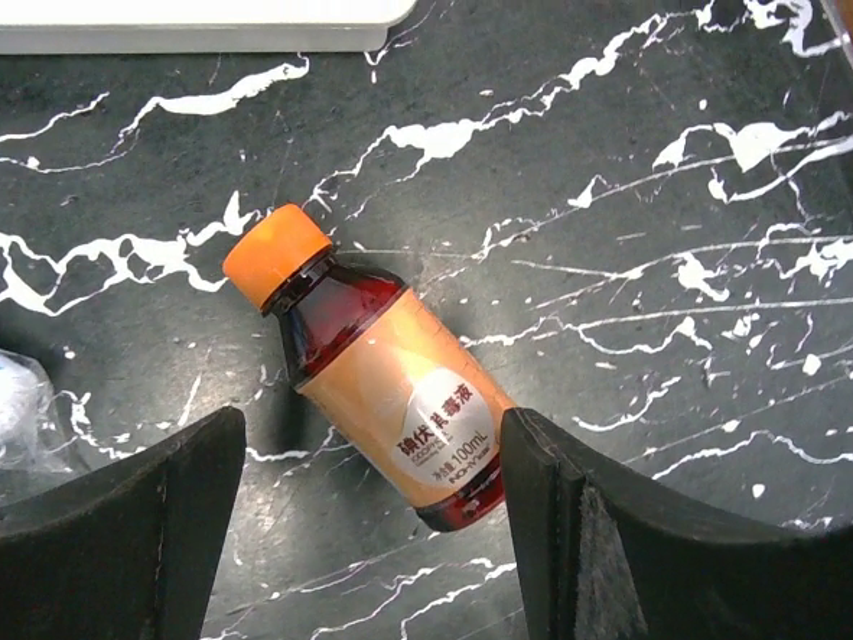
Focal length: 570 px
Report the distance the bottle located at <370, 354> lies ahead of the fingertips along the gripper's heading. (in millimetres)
10 millimetres.
